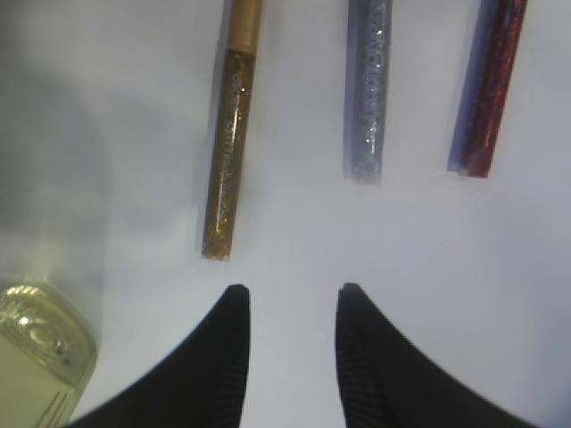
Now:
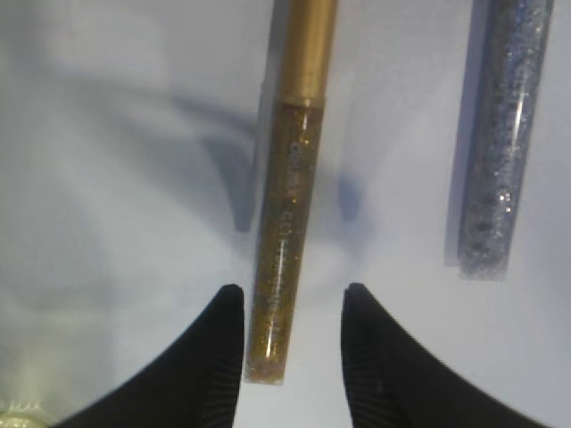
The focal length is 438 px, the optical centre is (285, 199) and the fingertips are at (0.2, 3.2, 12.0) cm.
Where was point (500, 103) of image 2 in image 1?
[364, 57]
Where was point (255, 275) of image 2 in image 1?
[210, 170]
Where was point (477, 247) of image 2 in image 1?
[359, 158]
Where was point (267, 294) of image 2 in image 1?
[218, 183]
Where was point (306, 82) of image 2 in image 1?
[244, 36]
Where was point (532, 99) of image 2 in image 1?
[383, 55]
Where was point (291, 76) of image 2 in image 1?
[235, 32]
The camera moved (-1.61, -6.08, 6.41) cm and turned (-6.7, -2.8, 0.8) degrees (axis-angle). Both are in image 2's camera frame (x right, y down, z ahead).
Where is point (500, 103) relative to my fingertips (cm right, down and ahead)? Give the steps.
Same point in image 1: (364, 57)
Lens distortion: small
With the camera's turn undone = (364, 57) rotated by (6.7, 2.8, -0.8) degrees = (388, -5)
Disparity in x = 388 - 500 = -112 px
Pixels from centre = 388 - 285 = 103 px
Depth = (focal length · move right - pixels from centre · move ahead) / disparity = (438 · (-1.61) - 103 · 6.41) / (-112) = (-705.18 - 660.23) / (-112) = -1365.41 / (-112) = 12.2 cm
Right of the camera = (x - centre x) · depth / focal length = (500 - 285) · 12.2 / 438 = 6.0 cm
Down from the camera = (y - centre y) · depth / focal length = (103 - 199) · 12.2 / 438 = -2.7 cm
Offset = (right, down, depth) - fingertips = (6.0, -2.7, 12.2) - (0.2, 3.2, 12.0) = (5.8, -5.9, 0.2) cm
Between the fingers? no
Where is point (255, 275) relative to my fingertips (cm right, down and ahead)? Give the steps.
Same point in image 1: (210, 170)
Lens distortion: small
With the camera's turn undone = (210, 170) rotated by (6.7, 2.8, -0.8) degrees = (230, 119)
Disparity in y = 119 - 275 = -156 px
Pixels from centre = 119 - 199 = -80 px
Depth = (focal length · move down - pixels from centre · move ahead) / disparity = (438 · (-6.08) - (-80) · 6.41) / (-156) = (-2663.04 - (-512.8)) / (-156) = -2150.24 / (-156) = 13.8 cm
Right of the camera = (x - centre x) · depth / focal length = (255 - 285) · 13.8 / 438 = -0.9 cm
Down from the camera = (y - centre y) · depth / focal length = (275 - 199) · 13.8 / 438 = 2.4 cm
Offset = (right, down, depth) - fingertips = (-0.9, 2.4, 13.8) - (0.2, 3.2, 12.0) = (-1.1, -0.8, 1.8) cm
Between the fingers? no
